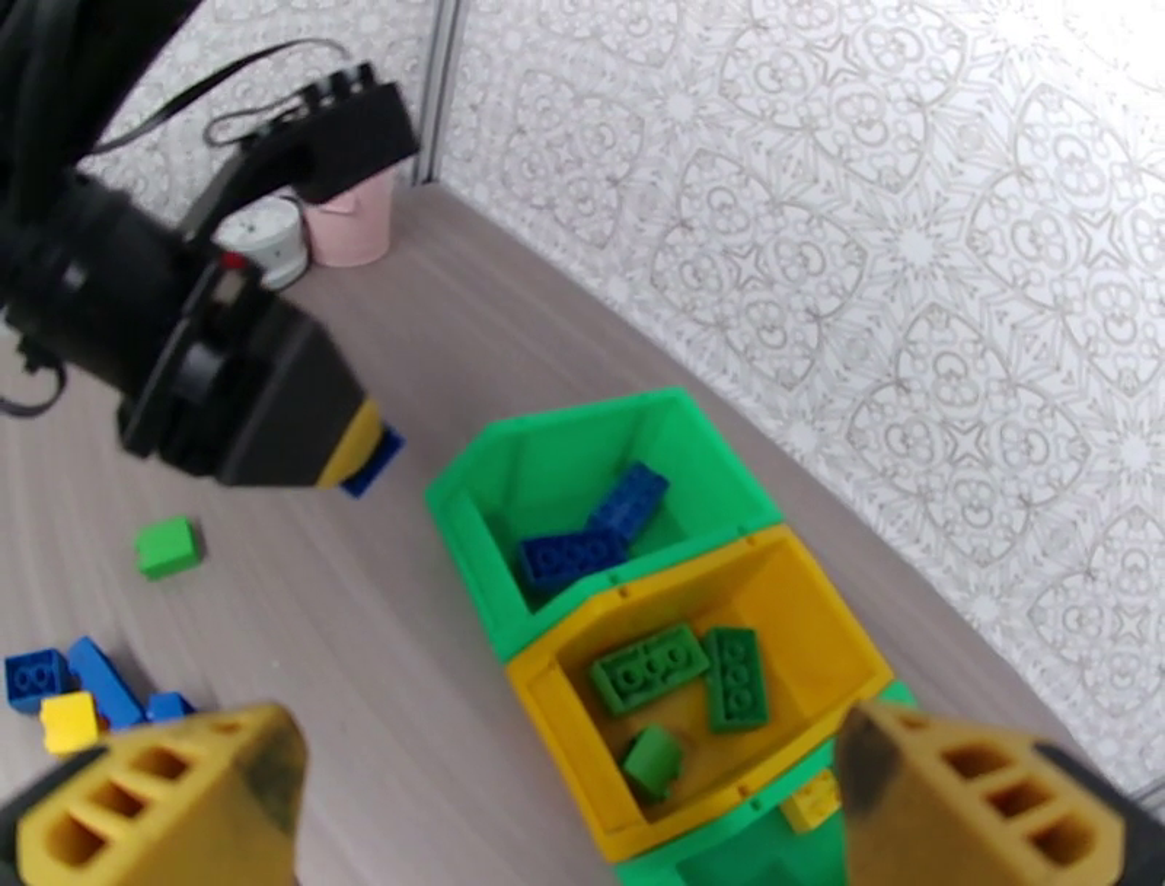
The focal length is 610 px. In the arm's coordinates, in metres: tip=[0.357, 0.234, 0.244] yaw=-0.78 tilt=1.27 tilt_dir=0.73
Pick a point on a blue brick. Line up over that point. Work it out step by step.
Blue brick: pixel (91, 666)
Spot straight below the gripper: (483, 864)
Error right in the picture ≈ -0.230 m
Error up in the picture ≈ 0.049 m
Picture right, in the arm's axes = (cos(yaw), sin(yaw)) = (cos(-0.78), sin(-0.78)) = (0.711, -0.703)
Picture up, in the arm's axes = (-sin(yaw), cos(yaw)) = (0.703, 0.711)
Move = error right × picture right + error up × picture up = -0.230 × (0.711, -0.703) + 0.049 × (0.703, 0.711) = (-0.129, 0.197) m
Goal = tip + move = (0.357, 0.234) + (-0.129, 0.197) = (0.228, 0.431) m
Distance to move = √((-0.129)² + 0.197²) = 0.235 m
Lined up already (within 0.02 m)? 0.235 ≥ 0.02, so no
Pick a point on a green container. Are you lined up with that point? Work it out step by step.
Green container: pixel (532, 478)
Spot straight below the gripper: (483, 864)
Error right in the picture ≈ 0.010 m
Error up in the picture ≈ 0.238 m
Picture right, in the arm's axes = (cos(yaw), sin(yaw)) = (cos(-0.78), sin(-0.78)) = (0.711, -0.703)
Picture up, in the arm's axes = (-sin(yaw), cos(yaw)) = (0.703, 0.711)
Move = error right × picture right + error up × picture up = 0.010 × (0.711, -0.703) + 0.238 × (0.703, 0.711) = (0.174, 0.162) m
Goal = tip + move = (0.357, 0.234) + (0.174, 0.162) = (0.531, 0.396) m
Distance to move = √(0.174² + 0.162²) = 0.238 m
Lined up (within 0.02 m)? 0.238 ≥ 0.02, so no
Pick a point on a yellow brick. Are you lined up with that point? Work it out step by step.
Yellow brick: pixel (807, 810)
Spot straight below the gripper: (483, 864)
Error right in the picture ≈ 0.180 m
Error up in the picture ≈ 0.025 m
Picture right, in the arm's axes = (cos(yaw), sin(yaw)) = (cos(-0.78), sin(-0.78)) = (0.711, -0.703)
Picture up, in the arm's axes = (-sin(yaw), cos(yaw)) = (0.703, 0.711)
Move = error right × picture right + error up × picture up = 0.180 × (0.711, -0.703) + 0.025 × (0.703, 0.711) = (0.146, -0.109) m
Goal = tip + move = (0.357, 0.234) + (0.146, -0.109) = (0.503, 0.125) m
Distance to move = √(0.146² + (-0.109)²) = 0.182 m
Lined up (within 0.02 m)? 0.182 ≥ 0.02, so no
